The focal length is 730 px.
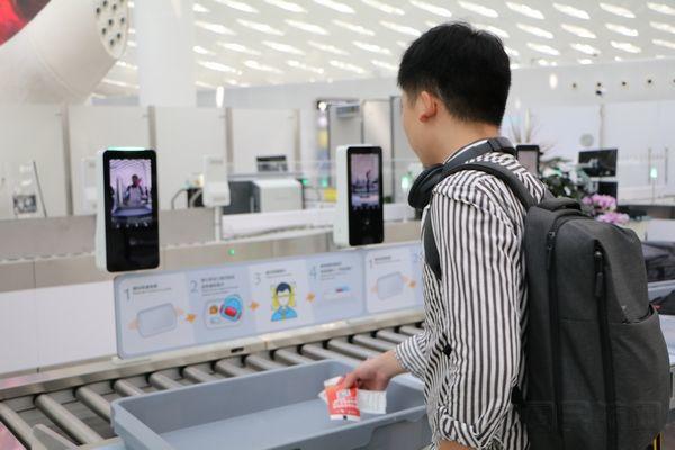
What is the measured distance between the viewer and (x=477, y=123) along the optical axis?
1.28 m

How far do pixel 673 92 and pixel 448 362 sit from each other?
9.80 m

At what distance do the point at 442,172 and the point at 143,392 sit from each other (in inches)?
56.2

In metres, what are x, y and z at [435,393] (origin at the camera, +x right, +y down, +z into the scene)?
(0.18, 0.30, 1.32)

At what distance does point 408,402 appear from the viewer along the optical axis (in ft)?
6.89

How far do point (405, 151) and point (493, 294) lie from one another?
1042 centimetres

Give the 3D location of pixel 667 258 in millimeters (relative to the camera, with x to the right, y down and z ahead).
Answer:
(1495, 150, 3307)

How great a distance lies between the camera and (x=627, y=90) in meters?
10.7

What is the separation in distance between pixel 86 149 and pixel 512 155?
781 centimetres

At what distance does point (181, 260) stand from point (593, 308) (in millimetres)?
4158

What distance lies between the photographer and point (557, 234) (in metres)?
1.16

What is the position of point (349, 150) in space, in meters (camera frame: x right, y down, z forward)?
(0.05, -0.30, 2.90)

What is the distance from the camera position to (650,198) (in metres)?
9.87

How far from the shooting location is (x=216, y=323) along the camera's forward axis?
2570mm

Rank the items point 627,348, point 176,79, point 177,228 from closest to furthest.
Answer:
point 627,348
point 177,228
point 176,79

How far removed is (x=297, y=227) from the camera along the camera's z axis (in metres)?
7.46

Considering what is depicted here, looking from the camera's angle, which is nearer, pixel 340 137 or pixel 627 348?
pixel 627 348

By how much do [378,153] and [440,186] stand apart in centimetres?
183

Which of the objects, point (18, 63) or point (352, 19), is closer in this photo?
point (18, 63)

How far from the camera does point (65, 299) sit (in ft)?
14.0

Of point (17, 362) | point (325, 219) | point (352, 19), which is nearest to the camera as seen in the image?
point (17, 362)

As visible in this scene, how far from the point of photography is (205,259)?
16.5 ft

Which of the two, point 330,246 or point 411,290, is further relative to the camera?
point 330,246
